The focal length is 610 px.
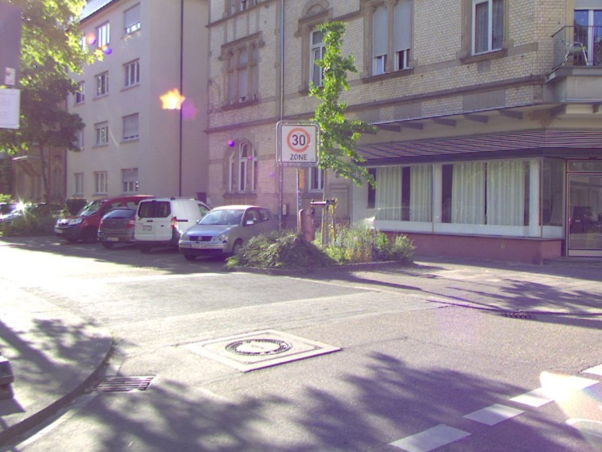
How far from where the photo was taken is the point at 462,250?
55.6ft

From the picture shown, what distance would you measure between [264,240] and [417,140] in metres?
6.65

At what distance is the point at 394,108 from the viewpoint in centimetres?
1892

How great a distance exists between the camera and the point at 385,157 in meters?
19.2

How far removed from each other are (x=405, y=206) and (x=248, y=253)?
8.32 m

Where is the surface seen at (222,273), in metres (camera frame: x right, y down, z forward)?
(-1.59, 0.92, 12.61)

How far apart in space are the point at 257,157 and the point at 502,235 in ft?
37.2

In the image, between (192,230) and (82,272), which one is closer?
(82,272)

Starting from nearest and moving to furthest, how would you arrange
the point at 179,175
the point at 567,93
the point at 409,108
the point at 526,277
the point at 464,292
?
the point at 464,292
the point at 526,277
the point at 567,93
the point at 409,108
the point at 179,175

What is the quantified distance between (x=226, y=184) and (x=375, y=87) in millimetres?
9257

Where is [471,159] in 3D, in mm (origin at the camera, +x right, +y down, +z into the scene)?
(4651, -1760, 16600)

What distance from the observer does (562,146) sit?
1503 cm

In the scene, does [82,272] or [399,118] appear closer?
[82,272]

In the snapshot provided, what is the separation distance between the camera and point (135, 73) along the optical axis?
33619mm

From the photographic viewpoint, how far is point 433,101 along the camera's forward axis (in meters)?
17.8

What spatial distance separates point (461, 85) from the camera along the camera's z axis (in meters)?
16.9

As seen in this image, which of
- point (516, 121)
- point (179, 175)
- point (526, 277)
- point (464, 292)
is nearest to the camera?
point (464, 292)

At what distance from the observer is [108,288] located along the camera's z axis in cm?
1006

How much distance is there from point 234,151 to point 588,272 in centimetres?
1607

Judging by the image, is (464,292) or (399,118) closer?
(464,292)

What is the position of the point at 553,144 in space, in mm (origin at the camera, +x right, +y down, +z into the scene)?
(6231, -1944, 14976)

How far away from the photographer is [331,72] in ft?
49.1

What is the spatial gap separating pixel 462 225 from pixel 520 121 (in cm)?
322
